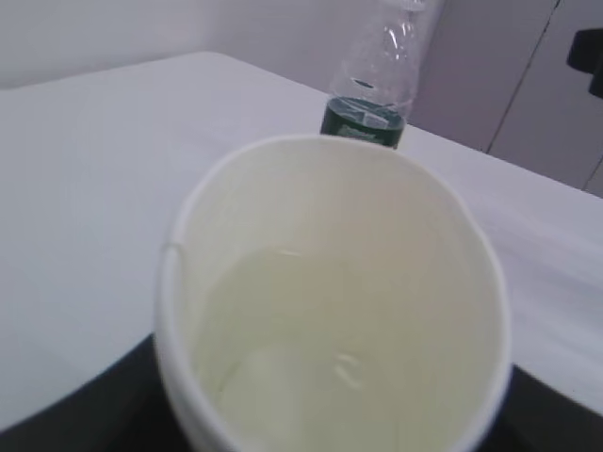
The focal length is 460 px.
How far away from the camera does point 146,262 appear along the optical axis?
0.919ft

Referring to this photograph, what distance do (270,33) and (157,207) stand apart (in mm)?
535

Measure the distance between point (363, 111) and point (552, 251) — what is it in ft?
0.710

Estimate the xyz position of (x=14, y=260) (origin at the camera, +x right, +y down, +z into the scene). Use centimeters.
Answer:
(-15.9, 2.7, 25.9)

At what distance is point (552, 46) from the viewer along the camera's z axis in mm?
1710

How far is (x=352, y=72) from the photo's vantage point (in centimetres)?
31.8

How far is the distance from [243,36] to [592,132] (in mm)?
1589

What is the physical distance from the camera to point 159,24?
553 millimetres

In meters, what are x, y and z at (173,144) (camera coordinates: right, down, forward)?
(-0.113, -0.059, 0.411)

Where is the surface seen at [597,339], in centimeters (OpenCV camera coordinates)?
(20.0, 8.7, 31.5)

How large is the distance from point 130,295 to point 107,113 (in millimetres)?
236

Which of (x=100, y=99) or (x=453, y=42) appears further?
(x=453, y=42)

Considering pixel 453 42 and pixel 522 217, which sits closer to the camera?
pixel 522 217

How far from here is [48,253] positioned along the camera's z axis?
0.269 meters

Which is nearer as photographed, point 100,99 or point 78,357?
point 78,357

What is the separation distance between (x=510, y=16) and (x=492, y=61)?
169 mm

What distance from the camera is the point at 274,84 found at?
605mm

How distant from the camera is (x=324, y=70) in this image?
1.027 meters

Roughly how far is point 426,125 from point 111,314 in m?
2.000

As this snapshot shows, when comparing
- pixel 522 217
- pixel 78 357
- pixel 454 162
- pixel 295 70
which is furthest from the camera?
pixel 295 70

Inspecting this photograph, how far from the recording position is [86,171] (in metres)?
0.345

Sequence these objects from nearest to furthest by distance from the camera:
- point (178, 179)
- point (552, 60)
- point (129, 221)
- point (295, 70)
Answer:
1. point (129, 221)
2. point (178, 179)
3. point (295, 70)
4. point (552, 60)

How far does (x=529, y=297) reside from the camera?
1.109ft
